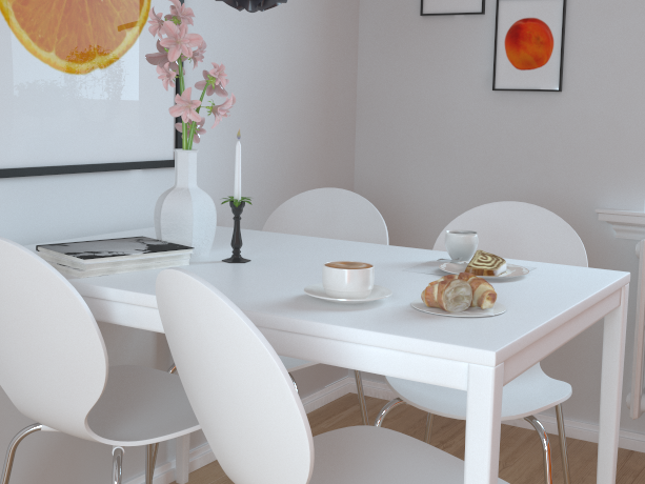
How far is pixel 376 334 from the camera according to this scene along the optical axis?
1461mm

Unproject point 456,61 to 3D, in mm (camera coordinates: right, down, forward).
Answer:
(482, -651, 3331)

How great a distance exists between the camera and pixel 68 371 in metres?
1.75

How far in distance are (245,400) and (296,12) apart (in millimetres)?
2036

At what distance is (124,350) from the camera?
2.60 m

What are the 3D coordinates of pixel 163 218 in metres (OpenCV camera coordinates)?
(-0.35, -0.05, 2.09)

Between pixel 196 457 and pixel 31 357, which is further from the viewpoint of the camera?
pixel 196 457

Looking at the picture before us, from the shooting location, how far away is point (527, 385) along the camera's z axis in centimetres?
231

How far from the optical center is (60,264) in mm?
1897

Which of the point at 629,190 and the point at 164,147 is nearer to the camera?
the point at 164,147

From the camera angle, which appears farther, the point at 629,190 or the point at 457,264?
the point at 629,190

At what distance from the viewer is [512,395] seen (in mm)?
2207

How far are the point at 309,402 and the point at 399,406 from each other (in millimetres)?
349

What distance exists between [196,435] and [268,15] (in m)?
1.35

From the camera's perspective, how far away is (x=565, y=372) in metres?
3.25

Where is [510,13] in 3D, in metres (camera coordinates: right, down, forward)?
(0.65, -0.80, 3.20)

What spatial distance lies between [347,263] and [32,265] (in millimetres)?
560

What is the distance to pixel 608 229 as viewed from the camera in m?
3.12

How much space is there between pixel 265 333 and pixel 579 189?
1873 mm

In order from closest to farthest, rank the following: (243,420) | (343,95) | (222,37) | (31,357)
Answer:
(243,420) < (31,357) < (222,37) < (343,95)

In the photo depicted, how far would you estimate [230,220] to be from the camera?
9.69 feet

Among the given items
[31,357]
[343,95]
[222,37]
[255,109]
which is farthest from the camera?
[343,95]

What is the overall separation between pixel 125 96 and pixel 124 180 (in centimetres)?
23
